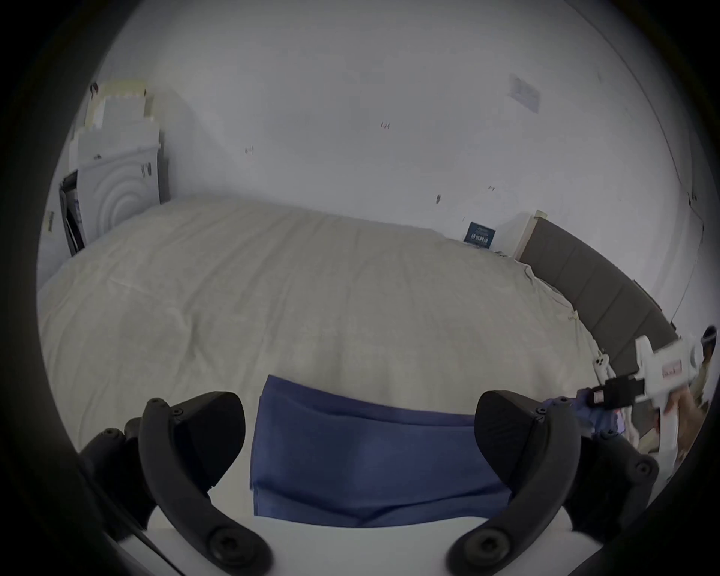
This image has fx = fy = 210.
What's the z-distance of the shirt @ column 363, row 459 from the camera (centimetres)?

19.7

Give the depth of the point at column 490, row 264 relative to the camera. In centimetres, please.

80.3

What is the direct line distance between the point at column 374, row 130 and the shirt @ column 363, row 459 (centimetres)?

108.3

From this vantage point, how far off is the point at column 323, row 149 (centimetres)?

83.3

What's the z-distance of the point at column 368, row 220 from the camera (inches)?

36.8

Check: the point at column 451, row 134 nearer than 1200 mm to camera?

Yep.

